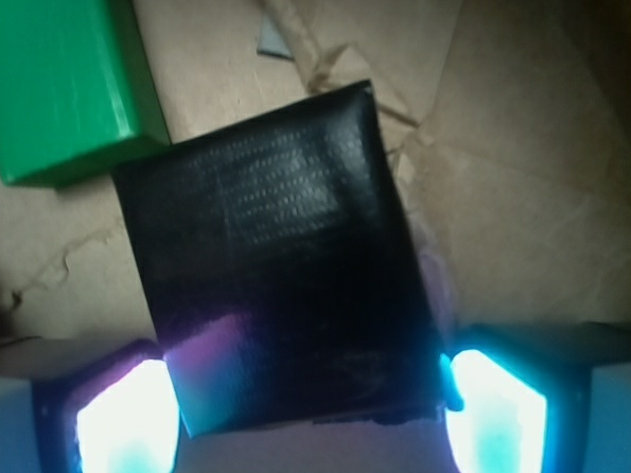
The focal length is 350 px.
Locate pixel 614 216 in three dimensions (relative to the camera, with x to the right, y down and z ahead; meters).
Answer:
(0.063, -0.004, 0.071)

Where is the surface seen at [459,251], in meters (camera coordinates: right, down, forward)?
(0.029, 0.003, 0.071)

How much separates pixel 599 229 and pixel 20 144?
114mm

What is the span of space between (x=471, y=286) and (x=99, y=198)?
0.079 meters

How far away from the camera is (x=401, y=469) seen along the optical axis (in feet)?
0.235

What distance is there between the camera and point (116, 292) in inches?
2.76

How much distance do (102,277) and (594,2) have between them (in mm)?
119

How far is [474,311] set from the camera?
0.071m

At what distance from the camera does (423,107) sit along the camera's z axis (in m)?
0.071

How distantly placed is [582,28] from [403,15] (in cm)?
3.9

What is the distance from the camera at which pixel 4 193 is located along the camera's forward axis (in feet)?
0.226

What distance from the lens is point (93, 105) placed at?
0.184 feet

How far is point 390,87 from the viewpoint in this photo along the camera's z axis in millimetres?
70

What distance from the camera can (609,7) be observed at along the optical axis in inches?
2.61

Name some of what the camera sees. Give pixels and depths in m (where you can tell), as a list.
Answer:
- black box (277,259)
- green rectangular block (65,79): 0.056 m
